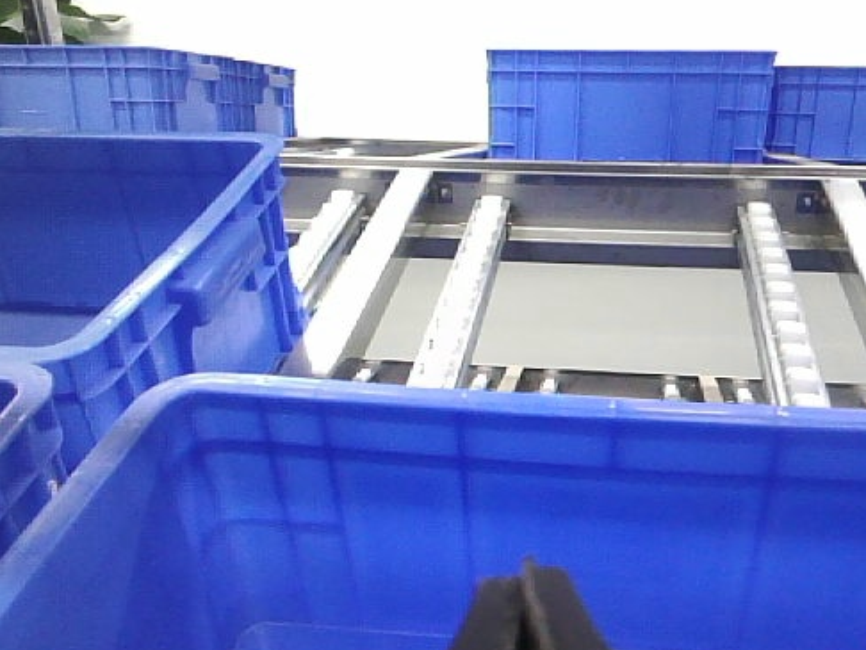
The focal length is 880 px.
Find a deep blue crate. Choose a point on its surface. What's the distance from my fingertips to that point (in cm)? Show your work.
Where the fingertips would meet: at (528, 640), depth ≈ 11.7 cm
Deep blue crate: at (663, 107), depth ≈ 136.4 cm
Ahead = object depth - fingertip depth = 136.4 - 11.7 = 124.7 cm
Right of the fingertips ≈ 24.2 cm
Down from the fingertips ≈ -48.5 cm
Total distance = √(ahead² + right² + down²) = √(124.7² + 24.2² + (-48.5)²) = 136.0 cm
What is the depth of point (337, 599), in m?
0.48
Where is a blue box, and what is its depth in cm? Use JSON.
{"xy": [113, 260], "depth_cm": 76.0}
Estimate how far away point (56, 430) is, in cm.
41.5
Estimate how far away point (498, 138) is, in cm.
141.0
